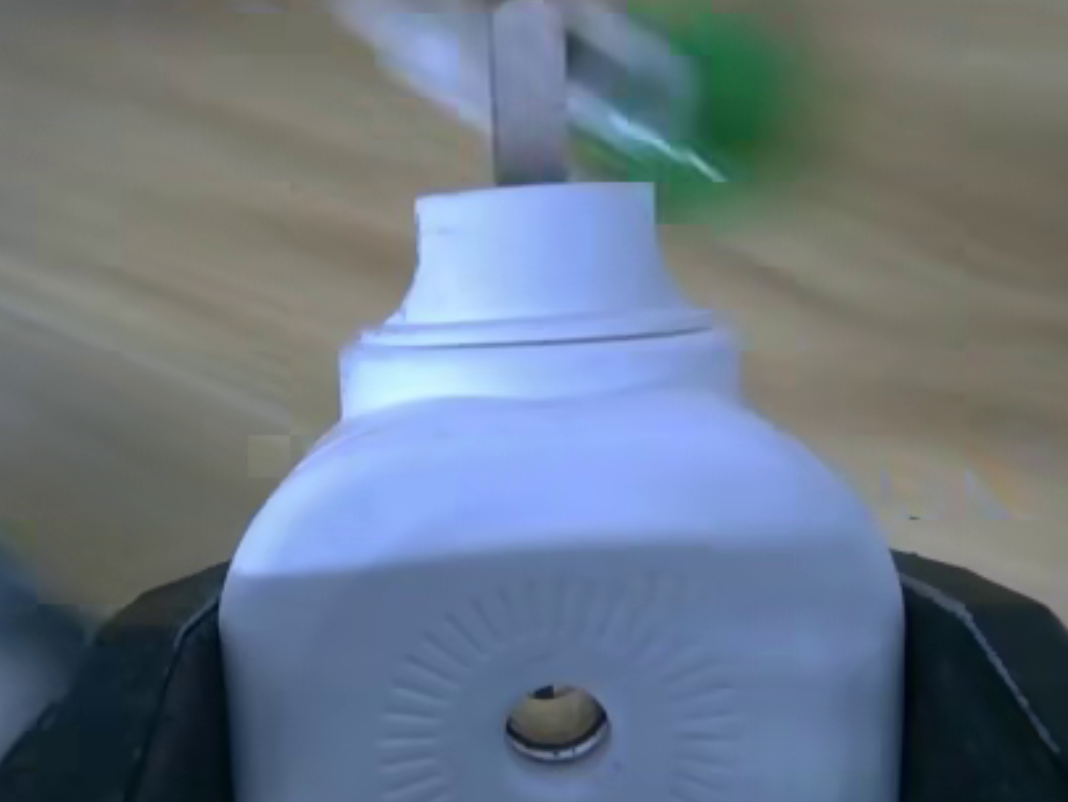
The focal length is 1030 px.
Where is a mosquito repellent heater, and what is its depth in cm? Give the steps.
Position in the image: (563, 729)
Endpoints: (251, 524), (874, 524)
Apparent size = 874 − 251 = 623 px
True size ≈ 5.0 cm
Distance from the camera = focal length × true size ÷ apparent size = 1030 × 5.0 ÷ 623 = 8.3 cm
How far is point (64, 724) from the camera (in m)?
0.07
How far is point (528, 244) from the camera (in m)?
0.08
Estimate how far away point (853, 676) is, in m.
0.08
